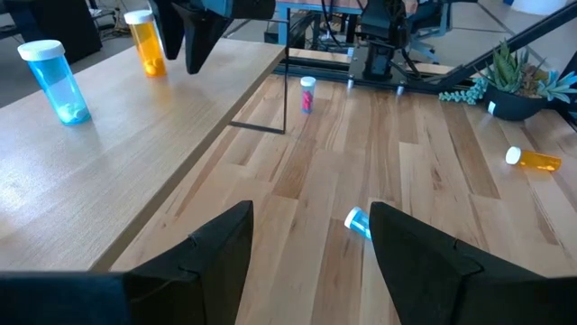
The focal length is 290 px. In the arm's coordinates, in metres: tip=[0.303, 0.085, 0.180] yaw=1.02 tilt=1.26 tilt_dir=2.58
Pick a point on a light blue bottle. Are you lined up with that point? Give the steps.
Light blue bottle: at (41, 52)
Spot straight below the gripper: below the image
Offset right in the image ≈ -0.189 m
Offset up in the image ≈ 0.138 m
Image right, in the arm's axes = (cos(yaw), sin(yaw)) = (cos(1.02), sin(1.02)) = (0.523, 0.852)
Image up, in the arm's axes = (-sin(yaw), cos(yaw)) = (-0.852, 0.523)
Move = offset right × image right + offset up × image up = -0.189 × (0.523, 0.852) + 0.138 × (-0.852, 0.523) = (-0.216, -0.089) m
Target = tip + move = (0.303, 0.085) + (-0.216, -0.089) = (0.087, -0.004) m
Distance to move = √((-0.216)² + (-0.089)²) = 0.234 m
Lined up (within 0.02 m)? 0.234 ≥ 0.02, so no
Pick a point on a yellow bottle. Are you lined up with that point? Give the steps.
Yellow bottle: at (139, 18)
Spot straight below the gripper: below the image
Offset right in the image ≈ -0.161 m
Offset up in the image ≈ 0.241 m
Image right, in the arm's axes = (cos(yaw), sin(yaw)) = (cos(1.02), sin(1.02)) = (0.523, 0.852)
Image up, in the arm's axes = (-sin(yaw), cos(yaw)) = (-0.852, 0.523)
Move = offset right × image right + offset up × image up = -0.161 × (0.523, 0.852) + 0.241 × (-0.852, 0.523) = (-0.290, -0.011) m
Target = tip + move = (0.303, 0.085) + (-0.290, -0.011) = (0.013, 0.074) m
Distance to move = √((-0.290)² + (-0.011)²) = 0.290 m
Lined up (within 0.02 m)? 0.290 ≥ 0.02, so no
